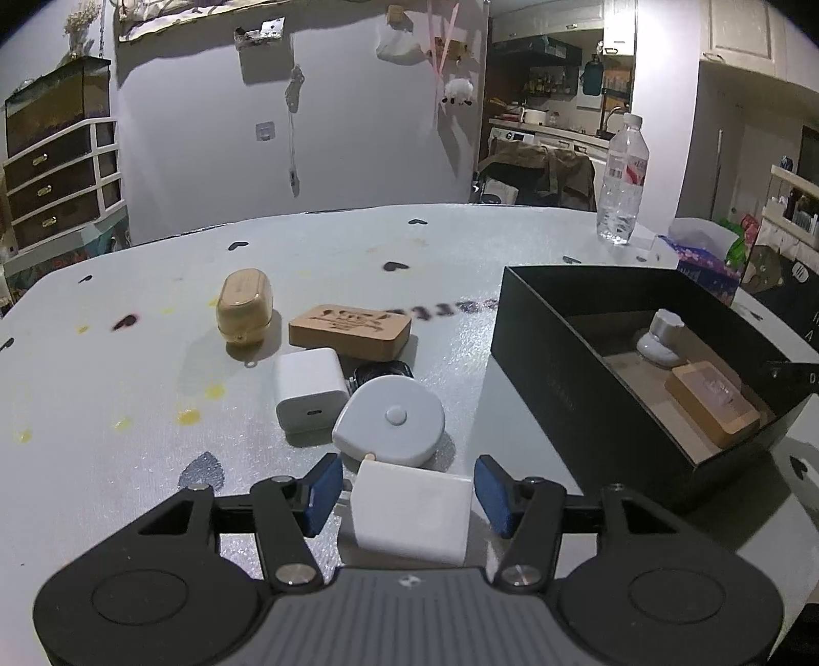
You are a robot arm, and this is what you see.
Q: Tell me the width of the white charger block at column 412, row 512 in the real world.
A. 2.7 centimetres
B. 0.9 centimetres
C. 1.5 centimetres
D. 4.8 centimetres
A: D
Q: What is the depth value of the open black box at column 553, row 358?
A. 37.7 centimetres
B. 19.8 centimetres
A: B
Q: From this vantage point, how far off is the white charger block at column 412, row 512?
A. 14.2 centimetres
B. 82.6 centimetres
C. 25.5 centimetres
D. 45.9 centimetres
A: A
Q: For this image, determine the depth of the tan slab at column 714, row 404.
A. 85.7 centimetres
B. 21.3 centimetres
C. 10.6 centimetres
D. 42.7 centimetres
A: B
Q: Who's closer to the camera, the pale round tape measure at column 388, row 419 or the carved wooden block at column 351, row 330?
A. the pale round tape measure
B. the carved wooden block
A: A
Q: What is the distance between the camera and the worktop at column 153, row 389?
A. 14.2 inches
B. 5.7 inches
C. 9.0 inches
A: C
